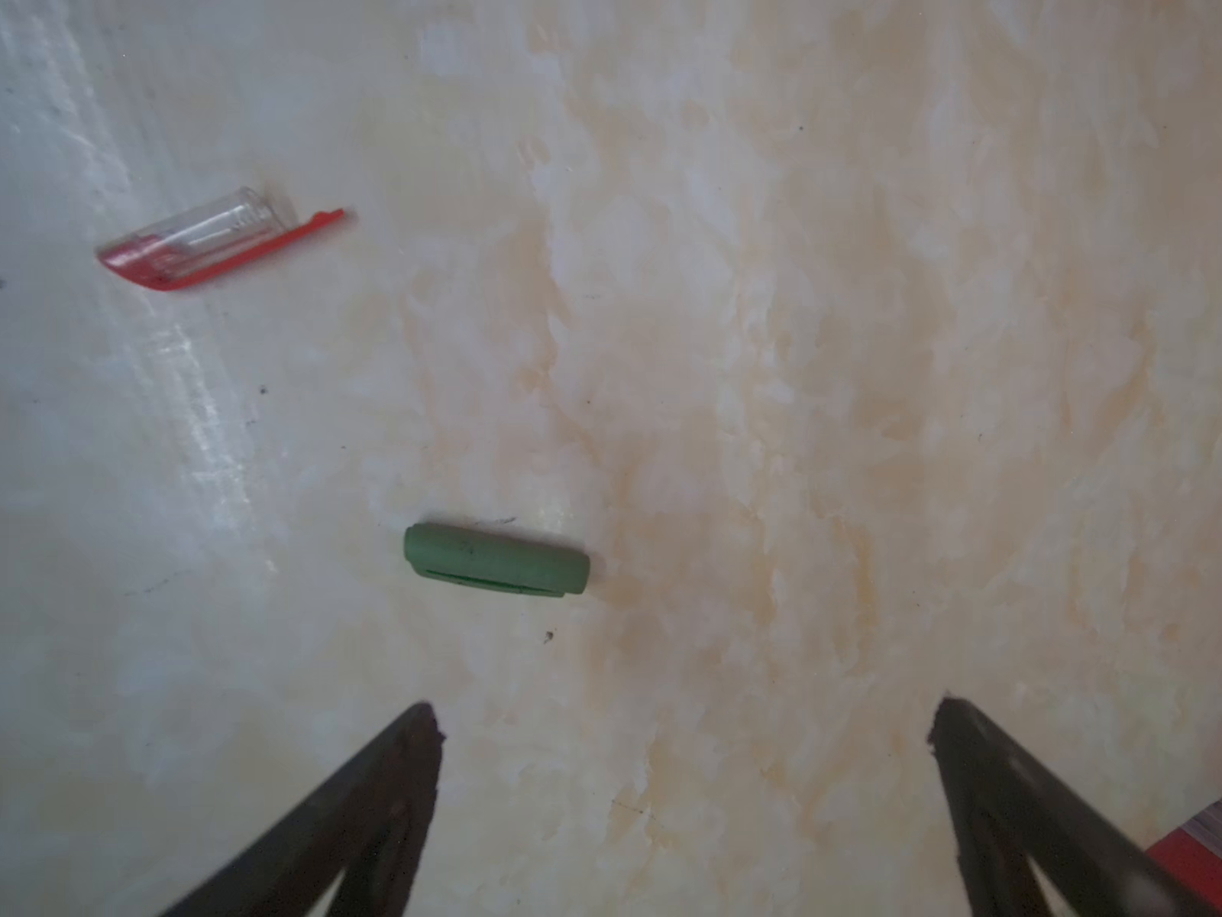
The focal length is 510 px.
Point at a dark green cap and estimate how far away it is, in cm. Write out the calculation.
Pixel: (493, 560)
Opposite edges: (404, 545), (587, 579)
Size in pixels = √((587 − 404)² + (579 − 545)²) = 186 px
Real size ≈ 5.7 cm
Depth = focal length × real size / size in pixels = 510 × 5.7 / 186 = 15.6 cm
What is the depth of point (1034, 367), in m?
0.243
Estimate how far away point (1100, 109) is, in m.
0.223
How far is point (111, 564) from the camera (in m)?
0.140
